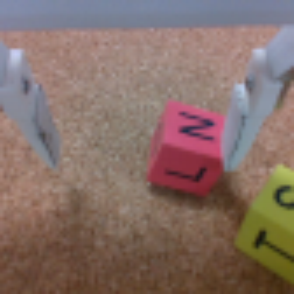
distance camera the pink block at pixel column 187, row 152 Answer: 18.2 cm.
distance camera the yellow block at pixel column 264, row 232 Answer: 17.0 cm.
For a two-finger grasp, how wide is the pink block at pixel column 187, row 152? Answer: 3.1 cm.
